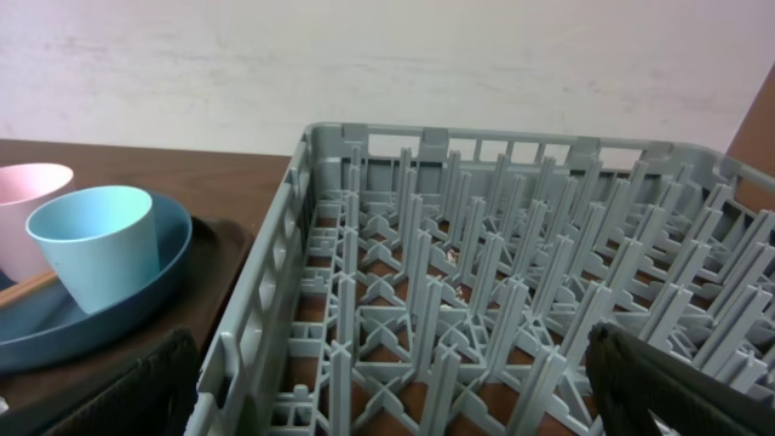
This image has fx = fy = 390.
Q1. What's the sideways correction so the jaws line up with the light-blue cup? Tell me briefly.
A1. Best guess: 7.4 in left.

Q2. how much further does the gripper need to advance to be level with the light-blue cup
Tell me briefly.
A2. 6.3 in in the pointing direction.

